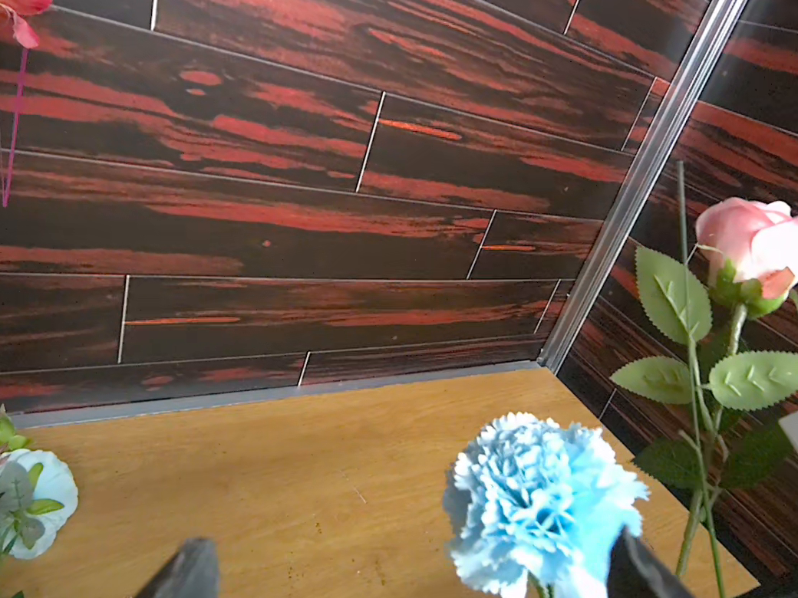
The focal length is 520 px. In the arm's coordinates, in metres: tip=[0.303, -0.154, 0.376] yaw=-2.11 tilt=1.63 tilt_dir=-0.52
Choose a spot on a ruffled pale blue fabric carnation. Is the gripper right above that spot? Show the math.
Ruffled pale blue fabric carnation: pixel (539, 510)
Spot straight below the gripper: below the picture
Gap right in the picture ~ 0.054 m
Gap up in the picture ~ 0.052 m
Picture right, in the arm's axes = (cos(yaw), sin(yaw)) = (cos(-2.11), sin(-2.11)) = (-0.513, -0.858)
Picture up, in the arm's axes = (-sin(yaw), cos(yaw)) = (0.858, -0.513)
Move = gap right * picture right + gap up * picture up = 0.054 * (-0.513, -0.858) + 0.052 * (0.858, -0.513) = (0.017, -0.073) m
New position = tip + move = (0.303, -0.154) + (0.017, -0.073) = (0.320, -0.227) m
Distance to move = sqrt(0.017**2 + (-0.073)**2) = 0.075 m
Lined up (within 0.02 m)? 0.075 >= 0.02, so no
